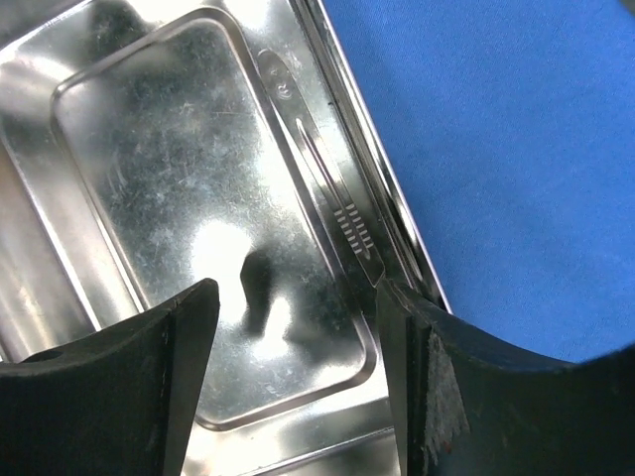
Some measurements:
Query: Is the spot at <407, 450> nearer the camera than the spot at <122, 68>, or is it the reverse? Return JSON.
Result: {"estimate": "spot at <407, 450>"}
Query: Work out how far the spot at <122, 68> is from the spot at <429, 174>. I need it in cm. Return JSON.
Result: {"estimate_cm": 13.7}
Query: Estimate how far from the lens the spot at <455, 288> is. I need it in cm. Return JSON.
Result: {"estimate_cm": 16.1}
